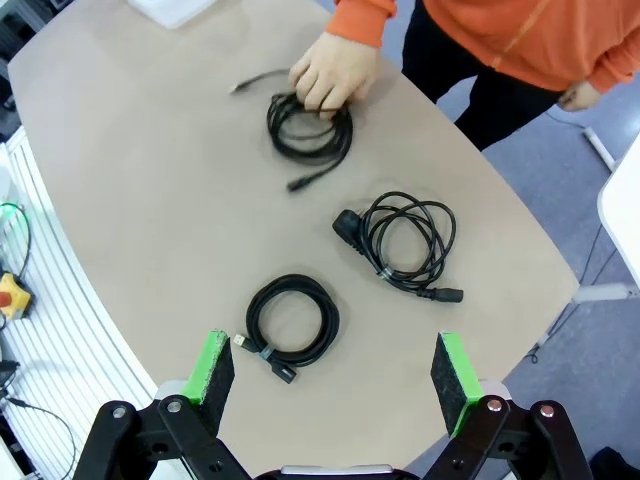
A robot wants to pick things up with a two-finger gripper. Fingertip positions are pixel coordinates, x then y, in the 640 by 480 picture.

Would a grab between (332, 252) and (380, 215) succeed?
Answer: No

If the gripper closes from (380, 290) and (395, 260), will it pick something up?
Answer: Yes

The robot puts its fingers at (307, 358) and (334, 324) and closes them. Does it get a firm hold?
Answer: No

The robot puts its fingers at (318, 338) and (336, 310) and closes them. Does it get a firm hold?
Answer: No

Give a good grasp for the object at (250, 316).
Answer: [[299, 340], [315, 368]]

